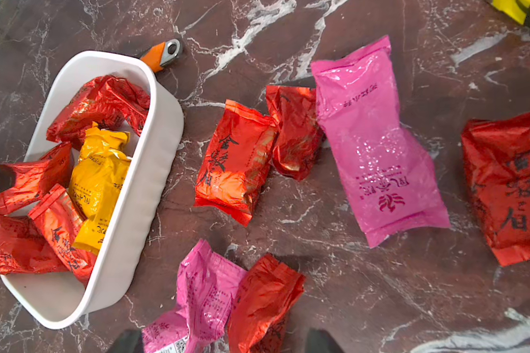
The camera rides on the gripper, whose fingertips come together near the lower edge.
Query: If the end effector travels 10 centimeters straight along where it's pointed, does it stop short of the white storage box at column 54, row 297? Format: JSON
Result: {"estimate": true}
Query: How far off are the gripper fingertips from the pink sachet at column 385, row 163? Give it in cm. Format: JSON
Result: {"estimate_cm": 16.0}
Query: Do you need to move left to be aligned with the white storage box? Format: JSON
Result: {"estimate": true}
